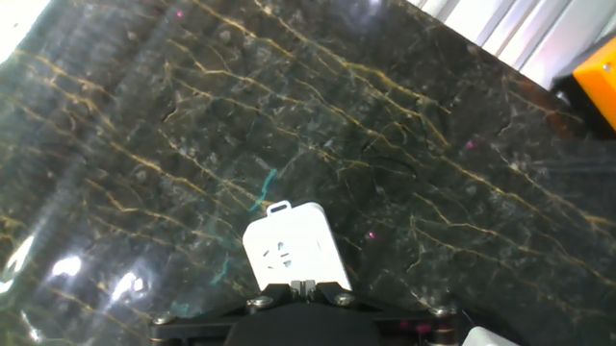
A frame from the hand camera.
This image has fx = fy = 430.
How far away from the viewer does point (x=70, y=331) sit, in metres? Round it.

0.40 m

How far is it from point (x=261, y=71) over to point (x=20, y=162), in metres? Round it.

0.23 m

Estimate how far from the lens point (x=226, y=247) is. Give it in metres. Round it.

0.39 m

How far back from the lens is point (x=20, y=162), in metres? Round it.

0.38 m

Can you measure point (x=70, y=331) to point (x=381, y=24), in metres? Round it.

0.39 m

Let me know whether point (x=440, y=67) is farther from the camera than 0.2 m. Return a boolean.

true

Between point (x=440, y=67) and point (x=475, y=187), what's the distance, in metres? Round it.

0.11 m

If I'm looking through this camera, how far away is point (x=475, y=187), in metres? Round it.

0.38 m

